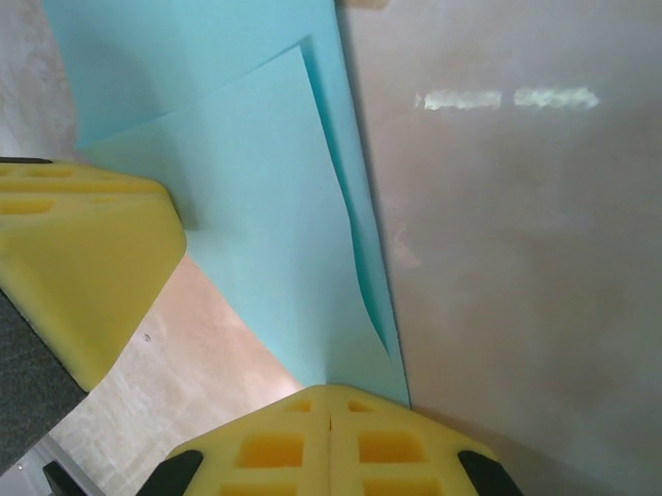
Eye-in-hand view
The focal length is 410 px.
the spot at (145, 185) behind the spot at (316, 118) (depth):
0.027 m.
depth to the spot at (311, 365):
0.094 m.
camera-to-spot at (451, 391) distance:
0.073 m.
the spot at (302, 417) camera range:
0.074 m.
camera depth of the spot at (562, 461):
0.064 m.
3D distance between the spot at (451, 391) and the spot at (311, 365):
0.033 m.
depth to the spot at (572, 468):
0.064 m.
